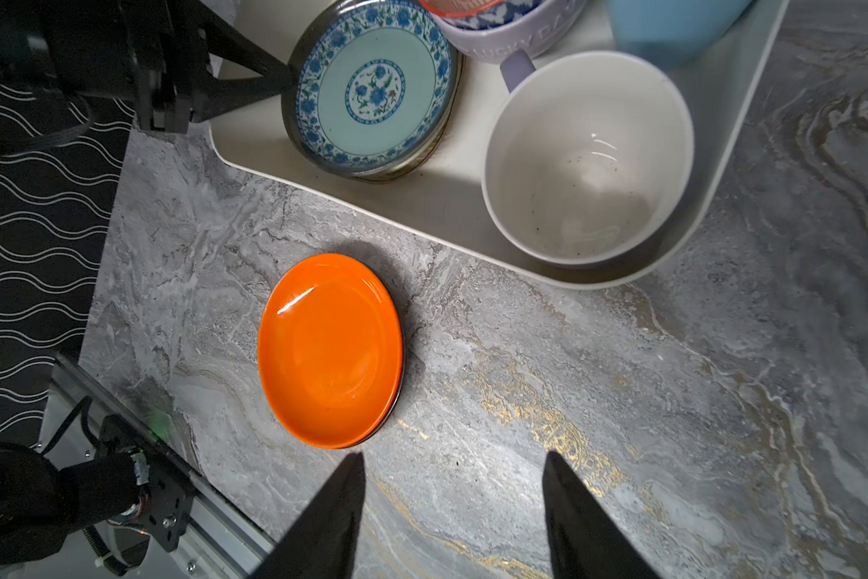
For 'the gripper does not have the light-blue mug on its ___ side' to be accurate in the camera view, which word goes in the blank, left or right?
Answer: Left.
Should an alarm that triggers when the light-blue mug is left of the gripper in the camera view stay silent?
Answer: Yes.
